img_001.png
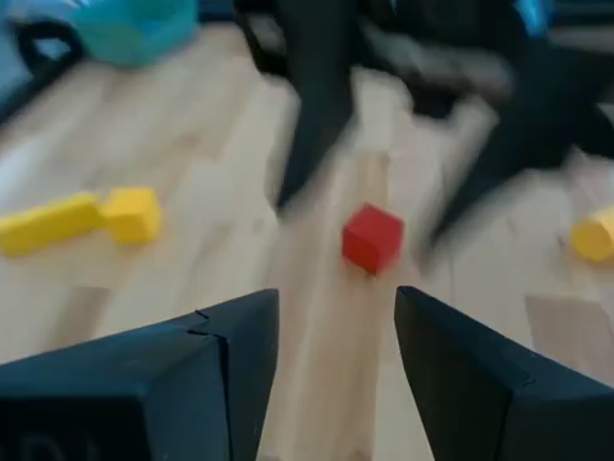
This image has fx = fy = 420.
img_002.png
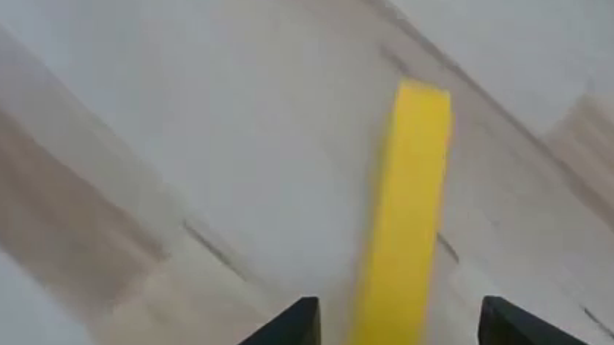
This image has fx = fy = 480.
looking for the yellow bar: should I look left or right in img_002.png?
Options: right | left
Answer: right
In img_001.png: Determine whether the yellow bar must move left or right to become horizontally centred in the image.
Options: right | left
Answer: right
